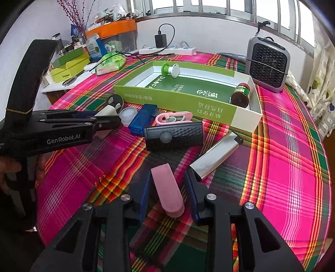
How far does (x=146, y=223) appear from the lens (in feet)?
0.323

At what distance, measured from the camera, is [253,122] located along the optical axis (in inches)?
5.52

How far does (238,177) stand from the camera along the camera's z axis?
0.118m

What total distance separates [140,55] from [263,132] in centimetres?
52.4

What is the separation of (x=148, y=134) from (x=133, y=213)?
0.085 metres

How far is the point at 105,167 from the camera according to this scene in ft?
0.457

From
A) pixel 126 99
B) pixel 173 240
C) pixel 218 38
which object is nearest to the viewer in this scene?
pixel 173 240

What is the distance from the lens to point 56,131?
73 millimetres

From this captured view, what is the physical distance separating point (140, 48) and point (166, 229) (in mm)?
873

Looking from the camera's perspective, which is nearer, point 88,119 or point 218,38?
point 88,119

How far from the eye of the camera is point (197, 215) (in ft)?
0.218

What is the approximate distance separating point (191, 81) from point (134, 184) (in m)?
0.241

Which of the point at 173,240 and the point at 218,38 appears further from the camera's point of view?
the point at 218,38

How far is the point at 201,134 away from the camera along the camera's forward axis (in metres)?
0.137

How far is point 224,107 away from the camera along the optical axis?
146 mm

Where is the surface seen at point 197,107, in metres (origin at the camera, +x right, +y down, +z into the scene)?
(0.042, -0.044, 0.166)

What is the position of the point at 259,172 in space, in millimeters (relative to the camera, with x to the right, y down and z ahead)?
(107, 37, 116)
